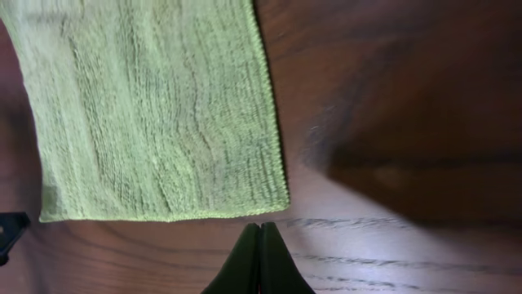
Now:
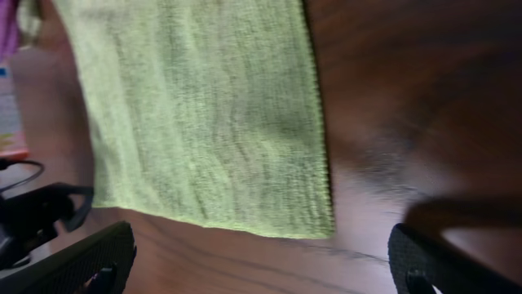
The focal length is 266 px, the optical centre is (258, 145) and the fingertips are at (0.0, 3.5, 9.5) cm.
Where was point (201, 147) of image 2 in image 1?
[164, 140]
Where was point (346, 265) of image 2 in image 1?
[302, 232]
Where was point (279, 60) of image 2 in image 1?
[236, 55]
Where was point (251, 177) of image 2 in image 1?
[214, 164]
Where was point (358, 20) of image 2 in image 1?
[299, 19]
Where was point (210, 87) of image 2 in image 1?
[171, 83]
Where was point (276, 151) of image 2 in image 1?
[235, 136]
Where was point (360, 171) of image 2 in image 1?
[308, 146]
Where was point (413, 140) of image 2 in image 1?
[348, 114]
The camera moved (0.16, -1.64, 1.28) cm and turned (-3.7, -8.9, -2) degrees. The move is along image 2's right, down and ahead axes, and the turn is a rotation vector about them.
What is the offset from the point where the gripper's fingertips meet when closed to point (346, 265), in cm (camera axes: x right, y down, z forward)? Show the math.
Match in image 1: (302, 232)
Lens distortion: small
Corrected for the turn = (302, 232) rotated by (3.7, 8.9, 2) degrees = (342, 218)
Disparity in y = 218 − 265 = -47 px
Pixels from centre = 218 − 145 = 73 px
Depth = (focal length × move down − pixels from centre × move ahead) / disparity = (266 × (-1.64) − 73 × 1.28) / (-47) = (-436.24 − 93.44) / (-47) = -529.68 / (-47) = 11.3 cm
Right of the camera = (x − centre x) × depth / focal length = (346 − 258) × 11.3 / 266 = 3.7 cm
Down from the camera = (y − centre y) × depth / focal length = (265 − 145) × 11.3 / 266 = 5.1 cm
Offset = (right, down, depth) − fingertips = (3.7, 5.1, 11.3) − (0.0, 3.5, 9.5) = (3.7, 1.6, 1.8) cm
Would the fingertips close on that exact spot? no
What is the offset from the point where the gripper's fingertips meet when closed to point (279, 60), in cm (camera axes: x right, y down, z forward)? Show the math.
Match in image 1: (236, 55)
Lens distortion: small
Corrected for the turn = (236, 55) rotated by (3.7, 8.9, 2) degrees = (281, 35)
Disparity in y = 35 − 60 = -25 px
Pixels from centre = 35 − 145 = -110 px
Depth = (focal length × move down − pixels from centre × move ahead) / disparity = (266 × (-1.64) − (-110) × 1.28) / (-25) = (-436.24 − (-140.8)) / (-25) = -295.44 / (-25) = 11.8 cm
Right of the camera = (x − centre x) × depth / focal length = (279 − 258) × 11.8 / 266 = 0.9 cm
Down from the camera = (y − centre y) × depth / focal length = (60 − 145) × 11.8 / 266 = -3.8 cm
Offset = (right, down, depth) − fingertips = (0.9, -3.8, 11.8) − (0.0, 3.5, 9.5) = (0.9, -7.3, 2.3) cm
Would the fingertips close on that exact spot? no
